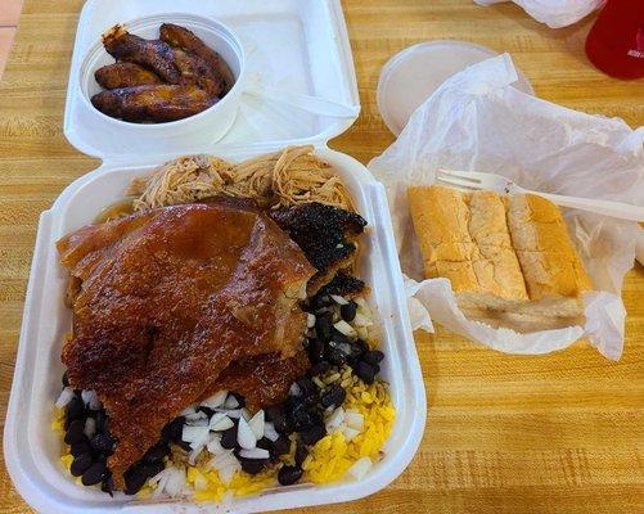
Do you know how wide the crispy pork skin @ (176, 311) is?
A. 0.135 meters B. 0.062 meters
A. 0.135 meters
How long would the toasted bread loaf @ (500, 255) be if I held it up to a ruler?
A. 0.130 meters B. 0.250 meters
A. 0.130 meters
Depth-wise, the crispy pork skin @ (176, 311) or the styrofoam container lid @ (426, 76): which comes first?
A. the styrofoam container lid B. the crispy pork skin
B. the crispy pork skin
